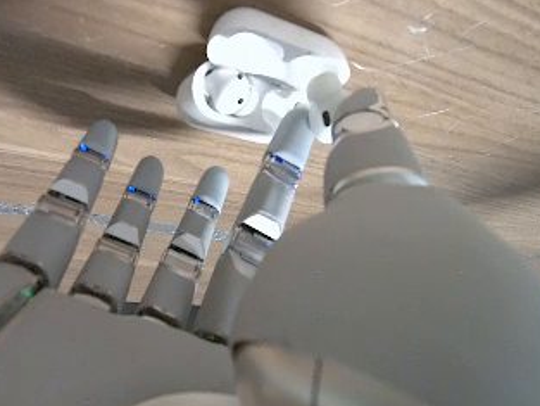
Prompt: What's the camera depth reading for pixel (218, 151)?
Response: 220 millimetres

Prompt: For this image, is the camera closer to pixel (223, 87) or not, when compared with pixel (385, 54)?
Response: yes

Prompt: Need to know the nearer one: pixel (456, 152) or pixel (113, 69).
Response: pixel (113, 69)

Prompt: How far back from the lens is pixel (114, 194)?
Response: 242 millimetres

Prompt: Judging from the image, how far is pixel (223, 87) from pixel (456, 152)?
Response: 176 millimetres

